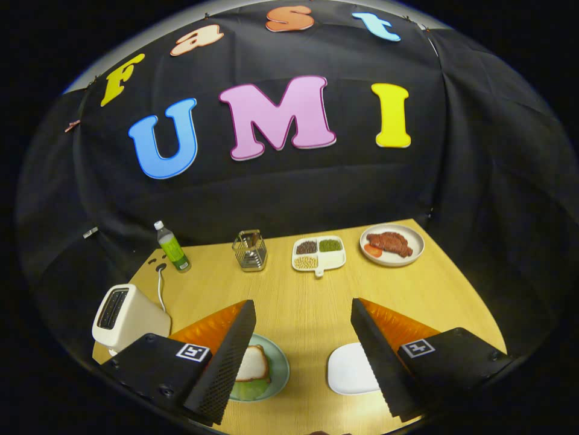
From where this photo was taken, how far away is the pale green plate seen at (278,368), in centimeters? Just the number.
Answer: 26.1
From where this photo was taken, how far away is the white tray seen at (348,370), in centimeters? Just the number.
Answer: 23.5
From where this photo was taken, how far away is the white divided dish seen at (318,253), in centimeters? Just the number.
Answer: 56.5
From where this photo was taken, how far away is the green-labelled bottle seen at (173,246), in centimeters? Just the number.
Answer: 57.4
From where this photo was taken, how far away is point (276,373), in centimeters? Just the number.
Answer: 25.4
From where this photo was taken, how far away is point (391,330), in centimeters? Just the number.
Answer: 8.4
